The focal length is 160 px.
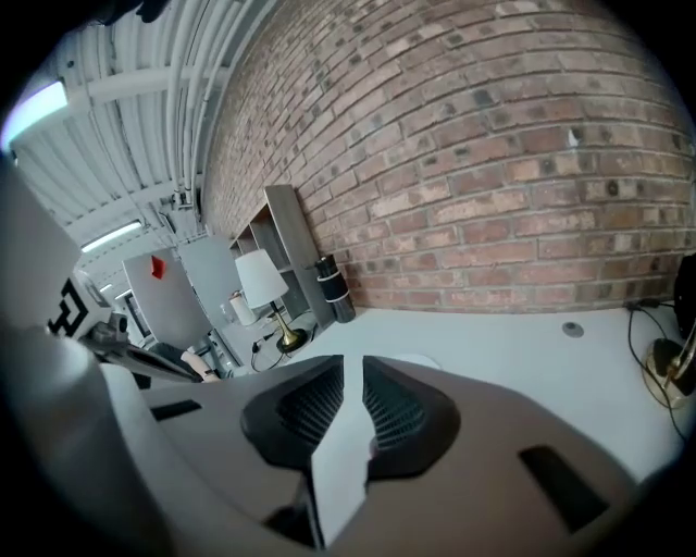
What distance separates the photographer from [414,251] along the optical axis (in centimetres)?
44.8

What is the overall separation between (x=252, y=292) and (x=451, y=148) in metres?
0.684

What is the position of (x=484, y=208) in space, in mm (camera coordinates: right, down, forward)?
(296, -150, 296)

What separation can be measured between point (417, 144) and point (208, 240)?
1.760 meters

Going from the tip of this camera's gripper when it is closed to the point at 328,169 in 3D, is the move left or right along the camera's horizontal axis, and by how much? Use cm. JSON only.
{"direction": "left", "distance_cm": 7.2}

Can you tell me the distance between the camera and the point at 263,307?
1.217 meters

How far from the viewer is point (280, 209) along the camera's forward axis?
569 millimetres

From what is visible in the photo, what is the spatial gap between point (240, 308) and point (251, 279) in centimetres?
62.6

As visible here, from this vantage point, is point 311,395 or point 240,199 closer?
point 311,395

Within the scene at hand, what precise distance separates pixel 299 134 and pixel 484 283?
0.787 metres

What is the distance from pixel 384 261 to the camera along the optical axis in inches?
20.65

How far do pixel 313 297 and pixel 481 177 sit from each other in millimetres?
661

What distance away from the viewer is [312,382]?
0.073m

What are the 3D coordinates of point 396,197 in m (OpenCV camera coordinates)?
(0.119, -0.211, 0.414)

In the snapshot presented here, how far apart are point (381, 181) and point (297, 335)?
61.2cm

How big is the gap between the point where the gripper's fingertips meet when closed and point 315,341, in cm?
49.6

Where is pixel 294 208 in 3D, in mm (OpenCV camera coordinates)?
(-234, -270, 615)

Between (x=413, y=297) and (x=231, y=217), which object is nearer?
(x=413, y=297)

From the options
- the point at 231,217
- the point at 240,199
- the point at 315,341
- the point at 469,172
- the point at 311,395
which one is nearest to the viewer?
the point at 311,395

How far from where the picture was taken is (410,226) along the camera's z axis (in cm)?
42.5

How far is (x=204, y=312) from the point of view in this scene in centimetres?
120.8

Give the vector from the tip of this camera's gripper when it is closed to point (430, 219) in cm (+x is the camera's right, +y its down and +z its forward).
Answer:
(20.5, -19.6, 27.9)

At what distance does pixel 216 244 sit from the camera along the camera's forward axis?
4.255ft

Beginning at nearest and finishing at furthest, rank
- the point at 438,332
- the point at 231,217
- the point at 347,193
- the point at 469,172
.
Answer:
the point at 469,172 < the point at 438,332 < the point at 347,193 < the point at 231,217

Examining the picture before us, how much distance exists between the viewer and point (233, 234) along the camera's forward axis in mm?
1442

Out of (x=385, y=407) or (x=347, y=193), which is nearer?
(x=385, y=407)

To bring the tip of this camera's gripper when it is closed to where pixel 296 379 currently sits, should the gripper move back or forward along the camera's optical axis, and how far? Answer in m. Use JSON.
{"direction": "back", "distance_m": 0.037}
